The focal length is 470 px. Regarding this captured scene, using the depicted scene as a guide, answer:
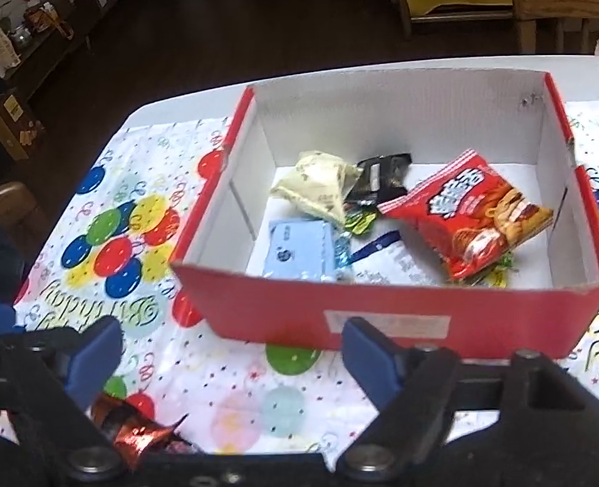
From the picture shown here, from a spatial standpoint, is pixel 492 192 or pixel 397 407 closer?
pixel 397 407

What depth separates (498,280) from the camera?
337 millimetres

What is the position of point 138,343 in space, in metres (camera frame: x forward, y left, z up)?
(0.389, 0.140, -0.090)

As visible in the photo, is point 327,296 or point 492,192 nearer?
point 327,296

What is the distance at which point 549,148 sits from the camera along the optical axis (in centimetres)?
35.6

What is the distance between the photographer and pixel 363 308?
280 mm

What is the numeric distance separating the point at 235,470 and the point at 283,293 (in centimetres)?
22.7

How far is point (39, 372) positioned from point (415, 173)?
16.28 inches

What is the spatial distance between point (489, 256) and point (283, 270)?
160 millimetres

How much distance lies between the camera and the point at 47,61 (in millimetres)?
2351

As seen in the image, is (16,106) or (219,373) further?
(16,106)

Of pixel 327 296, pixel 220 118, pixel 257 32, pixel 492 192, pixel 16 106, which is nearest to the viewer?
pixel 327 296

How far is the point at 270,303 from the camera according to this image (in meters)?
0.30

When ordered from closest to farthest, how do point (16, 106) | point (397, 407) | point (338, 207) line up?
point (397, 407) → point (338, 207) → point (16, 106)

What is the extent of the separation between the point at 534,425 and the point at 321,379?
286mm

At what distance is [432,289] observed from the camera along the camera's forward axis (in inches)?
9.70

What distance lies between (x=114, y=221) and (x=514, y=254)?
1.353 ft

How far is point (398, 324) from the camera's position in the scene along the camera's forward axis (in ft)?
0.96

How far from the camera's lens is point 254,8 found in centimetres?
253.8

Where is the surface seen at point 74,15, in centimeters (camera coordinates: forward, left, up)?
(261.9, 148.5, 154.7)

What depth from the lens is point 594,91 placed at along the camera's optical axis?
0.46 m

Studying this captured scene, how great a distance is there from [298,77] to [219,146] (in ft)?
0.55

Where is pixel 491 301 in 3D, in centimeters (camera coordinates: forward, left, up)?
(24.7, -10.9, -3.3)
